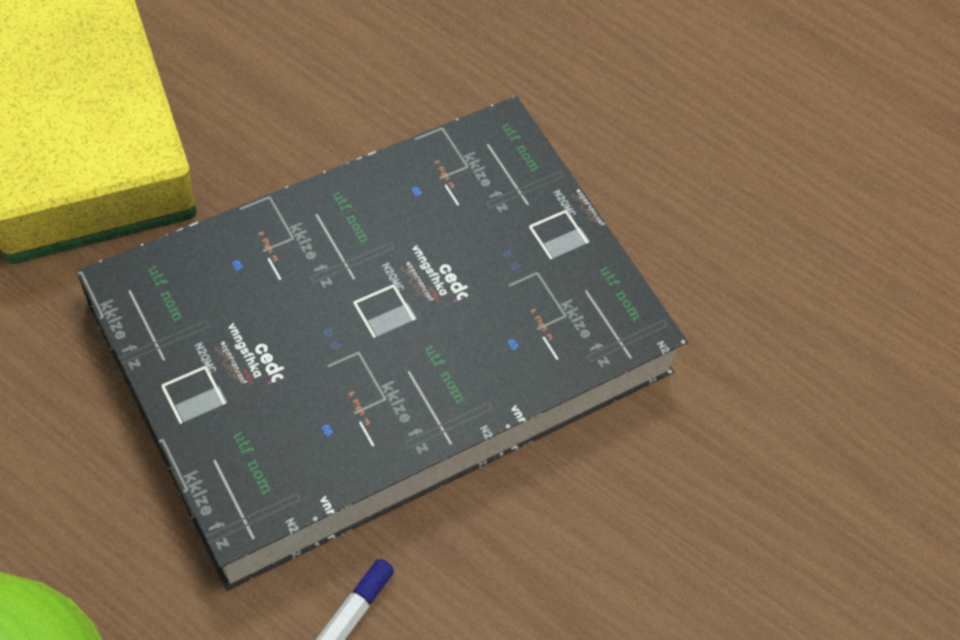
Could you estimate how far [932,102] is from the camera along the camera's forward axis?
22.44 inches

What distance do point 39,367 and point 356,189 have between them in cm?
12.8

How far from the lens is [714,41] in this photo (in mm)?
577

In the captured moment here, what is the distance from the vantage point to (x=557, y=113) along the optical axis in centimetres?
55.1

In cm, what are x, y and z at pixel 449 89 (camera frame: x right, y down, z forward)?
(-1.2, -9.3, 55.3)

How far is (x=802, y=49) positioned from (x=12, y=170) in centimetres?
32.3

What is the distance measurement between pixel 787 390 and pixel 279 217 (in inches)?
7.65

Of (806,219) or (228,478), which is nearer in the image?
(228,478)

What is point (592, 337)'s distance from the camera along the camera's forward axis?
1.555ft

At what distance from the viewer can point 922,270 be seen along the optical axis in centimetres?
52.8

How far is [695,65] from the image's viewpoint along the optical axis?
0.569 metres

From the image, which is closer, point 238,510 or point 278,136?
point 238,510

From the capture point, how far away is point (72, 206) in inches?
18.86

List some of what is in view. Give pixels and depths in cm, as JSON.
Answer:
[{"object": "book", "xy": [375, 334], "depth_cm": 46.8}]

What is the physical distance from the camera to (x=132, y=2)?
522mm

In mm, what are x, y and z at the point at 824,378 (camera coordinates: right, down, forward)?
(127, 21, 501)

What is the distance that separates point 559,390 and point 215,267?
0.127 m

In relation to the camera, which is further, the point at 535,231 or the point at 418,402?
the point at 535,231
